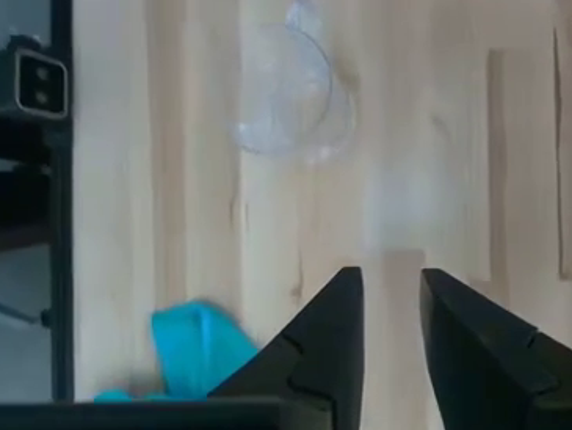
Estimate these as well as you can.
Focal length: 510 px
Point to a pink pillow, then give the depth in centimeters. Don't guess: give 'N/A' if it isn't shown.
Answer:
N/A
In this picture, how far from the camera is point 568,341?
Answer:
31.5 centimeters.
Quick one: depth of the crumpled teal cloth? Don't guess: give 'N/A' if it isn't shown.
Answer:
38.9 centimeters.
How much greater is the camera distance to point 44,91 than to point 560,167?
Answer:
8.1 centimeters.
